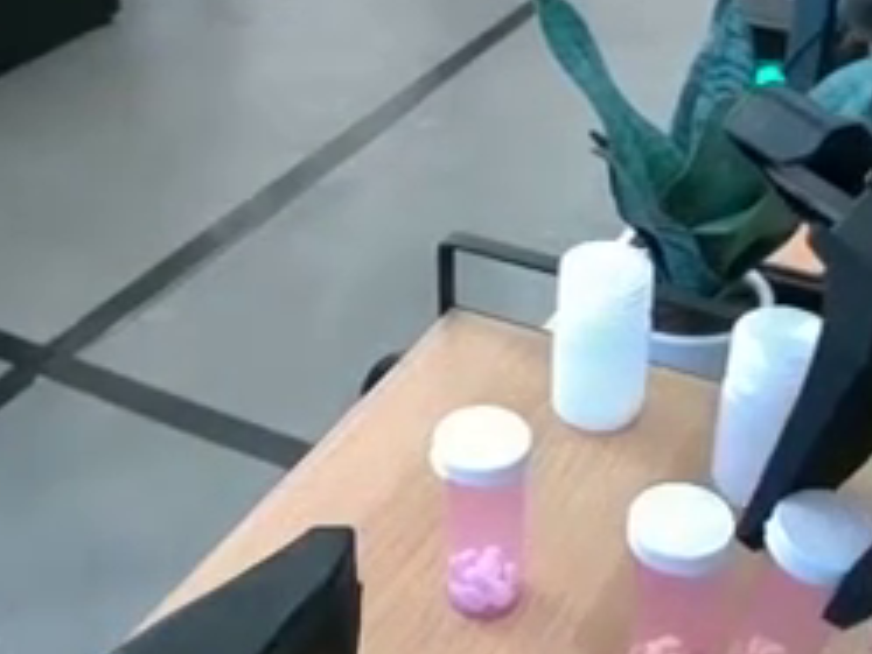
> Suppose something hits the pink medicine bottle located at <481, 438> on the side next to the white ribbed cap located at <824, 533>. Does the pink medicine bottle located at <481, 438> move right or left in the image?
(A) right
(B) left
B
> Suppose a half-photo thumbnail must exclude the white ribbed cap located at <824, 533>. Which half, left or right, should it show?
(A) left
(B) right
A
